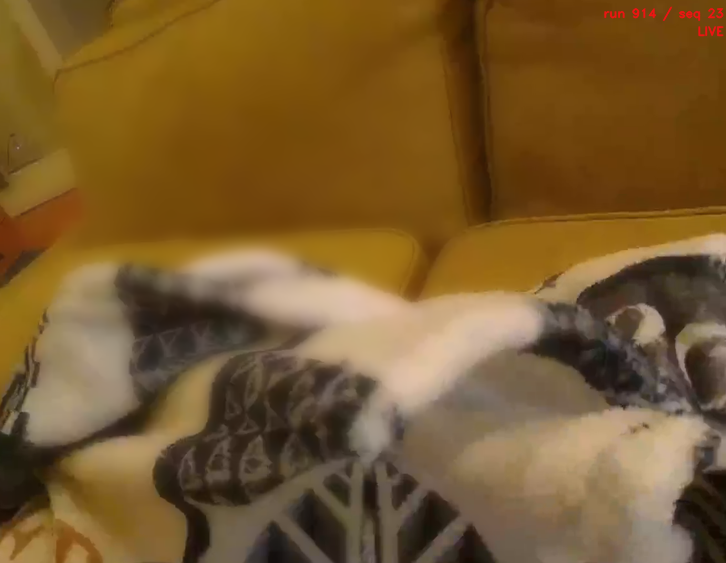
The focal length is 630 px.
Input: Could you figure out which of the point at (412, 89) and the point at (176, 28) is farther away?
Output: the point at (176, 28)
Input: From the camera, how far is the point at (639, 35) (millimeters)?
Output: 468 mm
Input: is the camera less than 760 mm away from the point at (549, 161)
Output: yes
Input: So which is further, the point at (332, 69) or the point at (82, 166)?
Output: the point at (82, 166)
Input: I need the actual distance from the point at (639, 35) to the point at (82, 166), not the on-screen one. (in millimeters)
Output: 734 mm
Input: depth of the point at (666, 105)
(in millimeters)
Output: 465 mm
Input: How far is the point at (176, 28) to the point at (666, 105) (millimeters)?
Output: 556 mm
